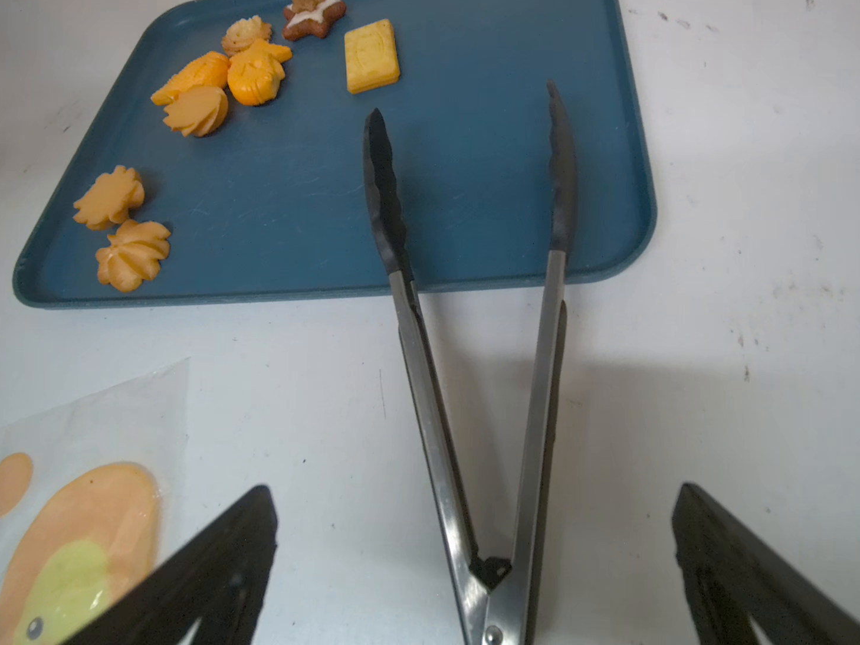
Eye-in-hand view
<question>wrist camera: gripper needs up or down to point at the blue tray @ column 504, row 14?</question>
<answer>up</answer>
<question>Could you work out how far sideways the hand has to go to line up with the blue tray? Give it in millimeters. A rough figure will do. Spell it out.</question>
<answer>twenty-four millimetres to the right</answer>
